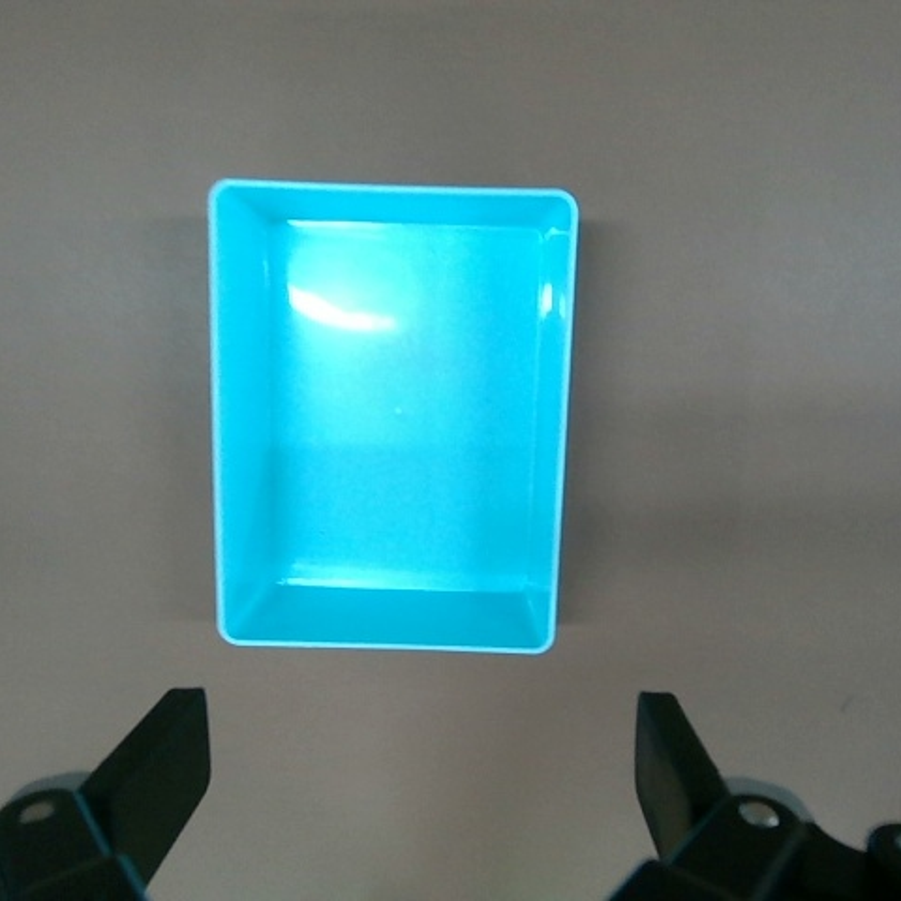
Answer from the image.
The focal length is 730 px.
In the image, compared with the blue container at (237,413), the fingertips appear lower.
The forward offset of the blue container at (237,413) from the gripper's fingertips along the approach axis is 374 mm.
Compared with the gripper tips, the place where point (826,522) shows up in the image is higher.
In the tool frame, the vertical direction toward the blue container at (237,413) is up.
